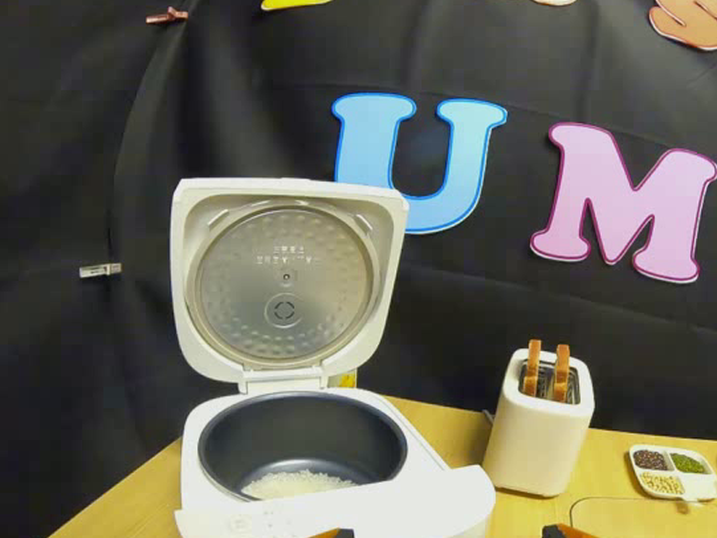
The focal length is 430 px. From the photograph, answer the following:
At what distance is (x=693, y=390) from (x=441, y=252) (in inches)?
25.12

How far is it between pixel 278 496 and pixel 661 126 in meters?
0.944

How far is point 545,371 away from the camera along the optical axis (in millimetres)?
534

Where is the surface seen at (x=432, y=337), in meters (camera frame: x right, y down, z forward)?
(0.142, 0.148, 0.796)

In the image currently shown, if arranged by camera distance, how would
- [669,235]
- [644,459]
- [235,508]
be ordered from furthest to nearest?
[669,235], [644,459], [235,508]

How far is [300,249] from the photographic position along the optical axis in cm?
43.7

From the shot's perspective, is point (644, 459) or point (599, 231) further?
point (599, 231)

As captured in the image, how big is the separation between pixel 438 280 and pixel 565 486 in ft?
1.549

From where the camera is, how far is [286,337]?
466 millimetres

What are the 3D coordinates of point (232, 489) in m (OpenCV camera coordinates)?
(-0.113, 0.194, 0.292)

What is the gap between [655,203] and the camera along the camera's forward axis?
0.660 metres

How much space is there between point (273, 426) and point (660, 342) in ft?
2.416

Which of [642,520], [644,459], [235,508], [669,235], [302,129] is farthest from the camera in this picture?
[302,129]

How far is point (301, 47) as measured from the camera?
0.819 metres

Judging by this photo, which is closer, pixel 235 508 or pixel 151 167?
pixel 235 508

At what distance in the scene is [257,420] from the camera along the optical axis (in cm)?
43.3

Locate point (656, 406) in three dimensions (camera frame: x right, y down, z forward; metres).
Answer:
(0.616, 0.306, 0.677)

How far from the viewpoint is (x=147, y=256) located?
0.898 m

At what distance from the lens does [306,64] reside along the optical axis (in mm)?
819

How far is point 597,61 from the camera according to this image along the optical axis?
2.168 feet

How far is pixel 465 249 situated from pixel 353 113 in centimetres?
38.4

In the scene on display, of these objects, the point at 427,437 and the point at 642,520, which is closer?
the point at 642,520

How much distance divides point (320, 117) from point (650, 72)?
26.72 inches
